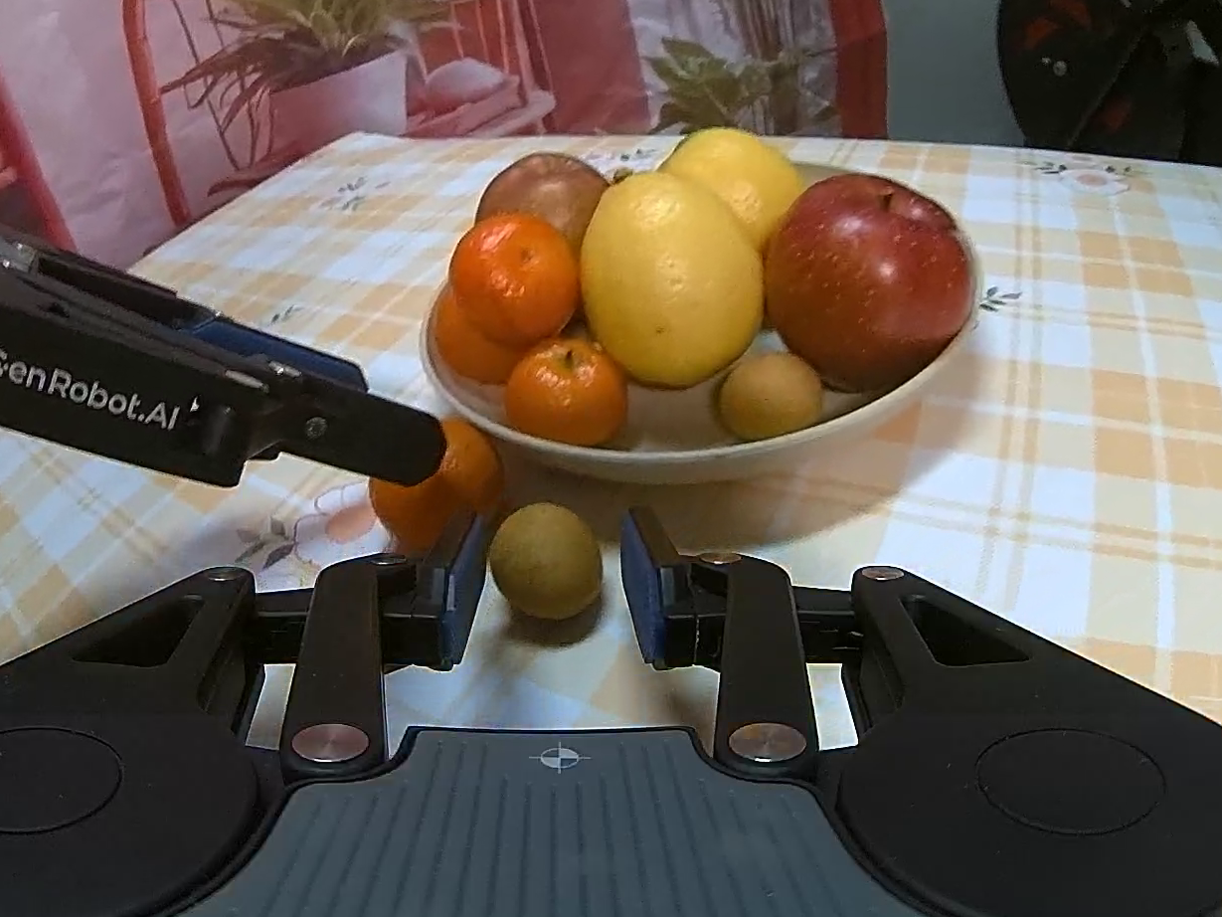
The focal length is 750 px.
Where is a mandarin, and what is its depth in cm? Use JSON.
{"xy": [441, 482], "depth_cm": 19.1}
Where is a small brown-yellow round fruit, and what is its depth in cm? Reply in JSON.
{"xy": [546, 559], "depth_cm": 14.6}
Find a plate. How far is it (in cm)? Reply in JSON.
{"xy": [685, 462], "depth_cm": 17.4}
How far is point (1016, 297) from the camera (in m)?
0.234
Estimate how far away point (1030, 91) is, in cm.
110.2
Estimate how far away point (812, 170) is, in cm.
30.2
